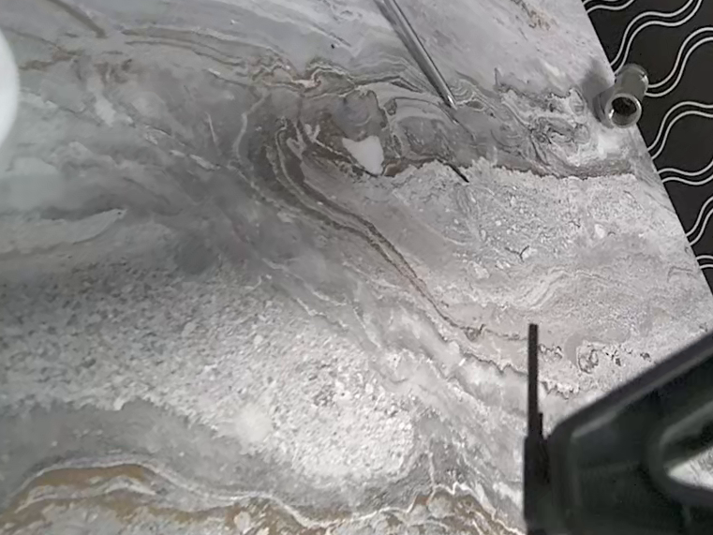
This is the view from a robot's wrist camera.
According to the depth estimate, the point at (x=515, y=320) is 31.1 cm from the camera.
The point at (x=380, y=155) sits 30.1 cm from the camera.
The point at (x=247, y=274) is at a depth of 24.1 cm.
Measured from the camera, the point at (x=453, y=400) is 27.0 cm away.
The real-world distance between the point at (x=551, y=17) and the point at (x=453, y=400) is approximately 31.6 cm.
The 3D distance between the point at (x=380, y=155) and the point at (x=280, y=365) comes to 11.1 cm.
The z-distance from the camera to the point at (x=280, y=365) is 23.5 cm.
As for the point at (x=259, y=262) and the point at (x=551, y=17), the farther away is the point at (x=551, y=17).
